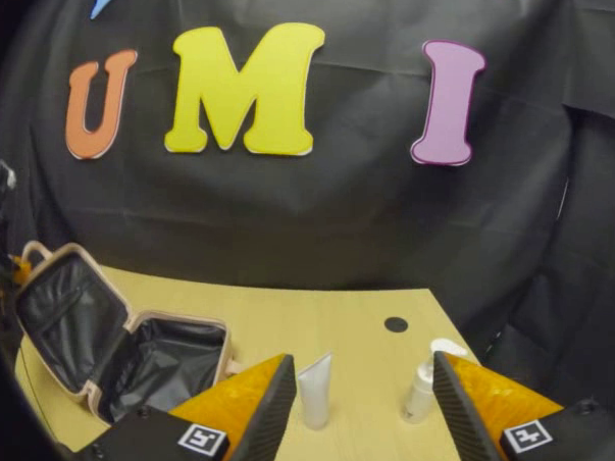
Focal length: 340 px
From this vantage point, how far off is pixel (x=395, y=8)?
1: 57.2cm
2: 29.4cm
1
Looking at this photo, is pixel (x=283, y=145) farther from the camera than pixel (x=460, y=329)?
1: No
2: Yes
1
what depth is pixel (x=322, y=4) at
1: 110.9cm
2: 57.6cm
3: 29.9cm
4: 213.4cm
2
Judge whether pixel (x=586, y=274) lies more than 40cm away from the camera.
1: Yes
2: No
1
